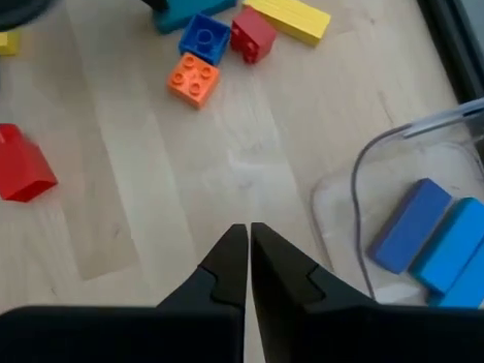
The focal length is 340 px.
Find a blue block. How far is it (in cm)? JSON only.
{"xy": [402, 237], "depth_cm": 25.5}
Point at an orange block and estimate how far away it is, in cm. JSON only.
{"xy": [194, 77], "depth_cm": 26.7}
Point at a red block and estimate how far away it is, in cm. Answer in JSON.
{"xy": [18, 167], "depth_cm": 24.5}
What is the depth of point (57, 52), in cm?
28.7
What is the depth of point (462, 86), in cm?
28.2
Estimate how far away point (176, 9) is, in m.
0.279
